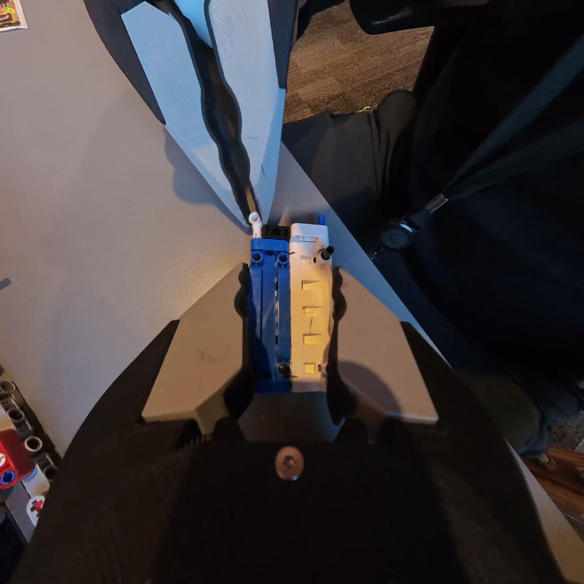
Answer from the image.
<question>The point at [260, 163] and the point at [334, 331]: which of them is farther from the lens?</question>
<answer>The point at [260, 163].</answer>
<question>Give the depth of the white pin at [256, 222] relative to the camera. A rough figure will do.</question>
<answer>0.15 meters.</answer>
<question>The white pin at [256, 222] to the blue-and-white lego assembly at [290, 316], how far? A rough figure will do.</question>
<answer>0.06 meters.</answer>
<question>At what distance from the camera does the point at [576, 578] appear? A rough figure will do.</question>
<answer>0.13 meters.</answer>
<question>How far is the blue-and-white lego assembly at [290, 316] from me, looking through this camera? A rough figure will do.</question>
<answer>0.14 meters.</answer>
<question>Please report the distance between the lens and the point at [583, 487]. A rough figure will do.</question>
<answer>0.65 meters.</answer>
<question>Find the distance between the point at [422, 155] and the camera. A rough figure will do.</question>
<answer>0.22 meters.</answer>
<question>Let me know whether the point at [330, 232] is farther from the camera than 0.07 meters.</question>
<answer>Yep.</answer>
